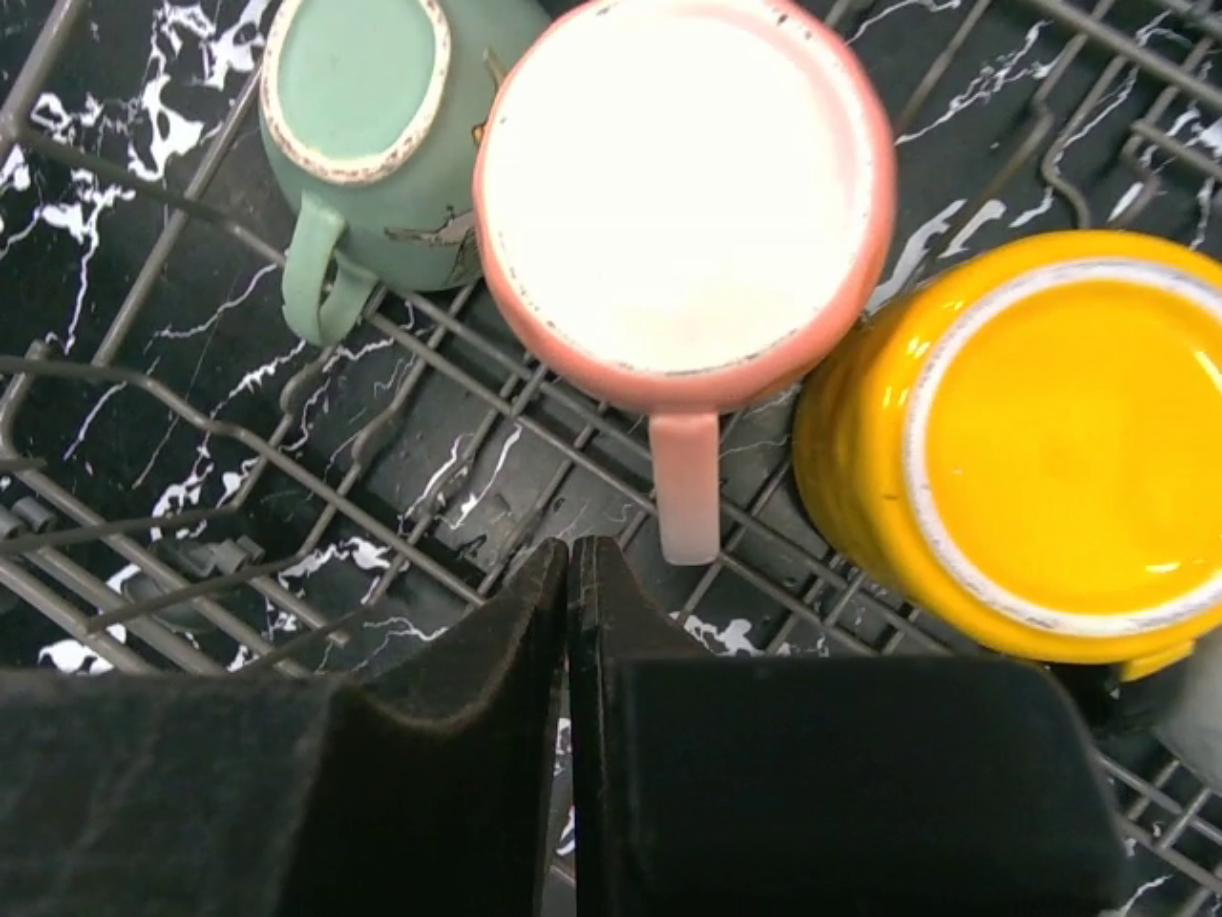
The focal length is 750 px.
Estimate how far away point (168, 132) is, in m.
0.259
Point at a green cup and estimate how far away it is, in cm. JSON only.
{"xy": [375, 86], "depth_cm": 16.8}
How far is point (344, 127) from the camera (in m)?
0.170
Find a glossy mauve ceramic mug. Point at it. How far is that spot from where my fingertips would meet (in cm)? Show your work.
Where the fingertips would meet: at (571, 550), depth ≈ 14.9 cm
Glossy mauve ceramic mug: at (684, 167), depth ≈ 13.4 cm
Ahead = object depth - fingertip depth = 13.4 - 14.9 = -1.5 cm
Right of the fingertips ≈ 2.1 cm
Down from the fingertips ≈ -7.0 cm
Straight-line distance = √(ahead² + right² + down²) = √((-1.5)² + 2.1² + (-7.0)²) = 7.5 cm
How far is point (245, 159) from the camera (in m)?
0.256
